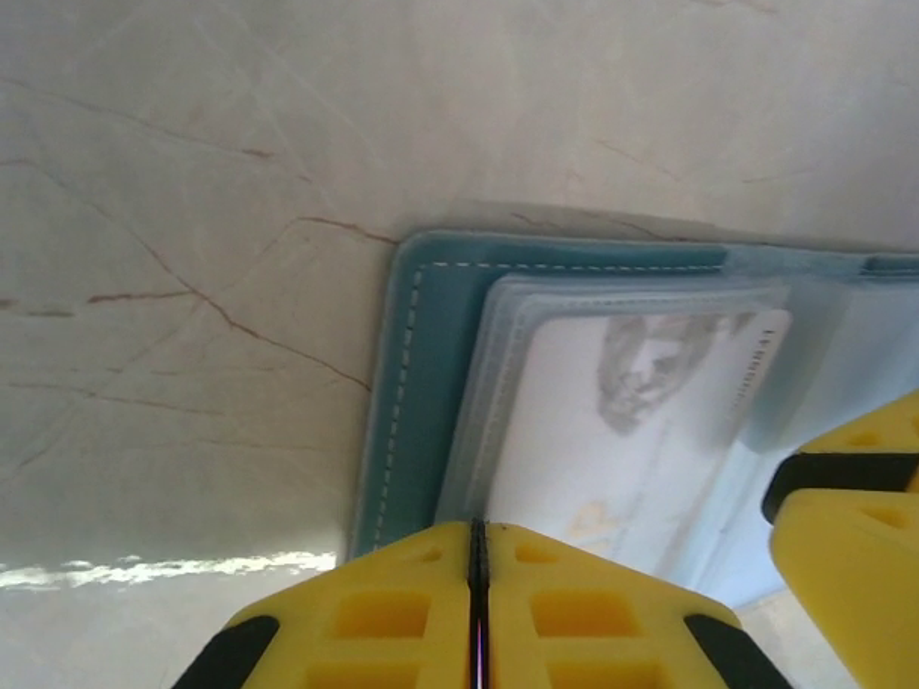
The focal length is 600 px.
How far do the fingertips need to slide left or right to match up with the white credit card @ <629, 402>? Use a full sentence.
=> Taken left-right from the claw, the white credit card @ <629, 402> is located 24 mm to the right.
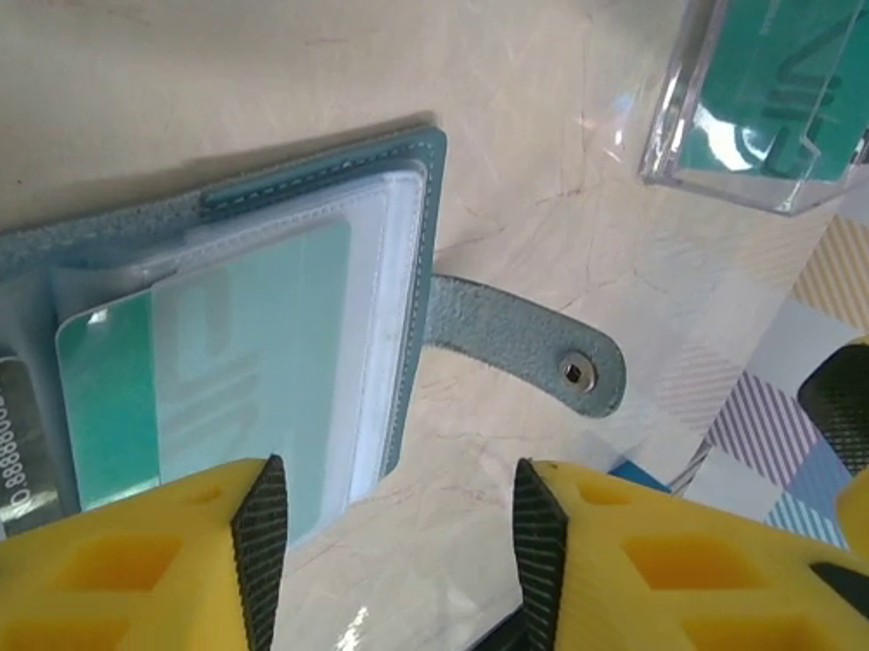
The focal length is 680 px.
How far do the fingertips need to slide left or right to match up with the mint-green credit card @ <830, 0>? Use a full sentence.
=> Taken left-right from the claw, the mint-green credit card @ <830, 0> is located 124 mm to the right.
